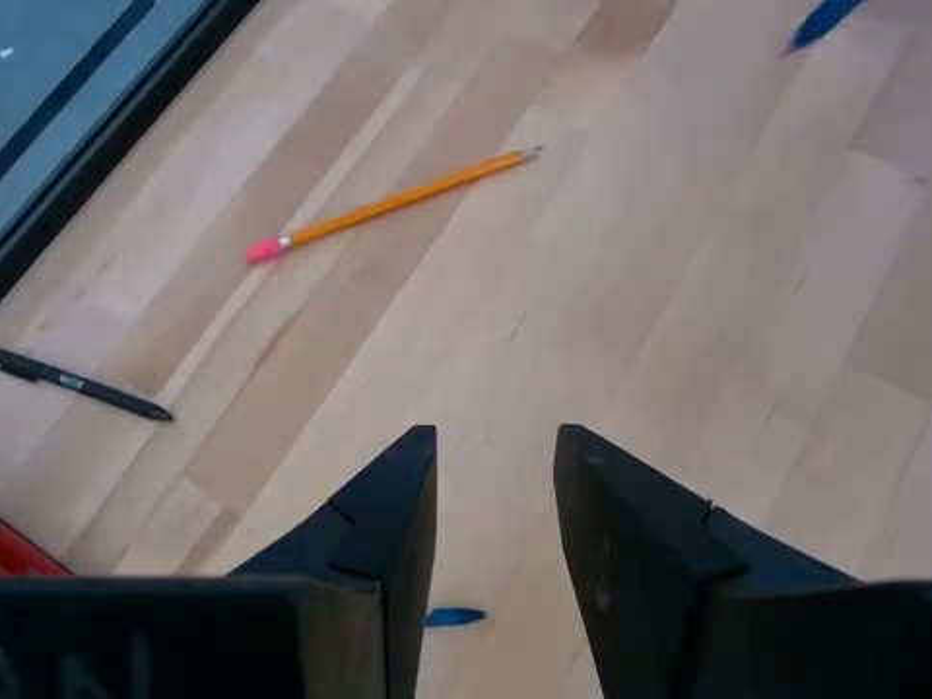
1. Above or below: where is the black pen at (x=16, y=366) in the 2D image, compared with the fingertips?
Above
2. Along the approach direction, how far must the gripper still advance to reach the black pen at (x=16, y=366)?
~27.9 centimetres
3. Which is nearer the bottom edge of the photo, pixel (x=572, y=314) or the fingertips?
The fingertips
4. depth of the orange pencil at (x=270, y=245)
~41.1 centimetres
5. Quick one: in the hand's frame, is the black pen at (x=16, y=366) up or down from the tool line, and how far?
Down 8.9 centimetres
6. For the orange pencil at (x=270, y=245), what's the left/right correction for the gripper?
Left 12.1 centimetres
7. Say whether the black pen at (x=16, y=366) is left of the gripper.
Yes
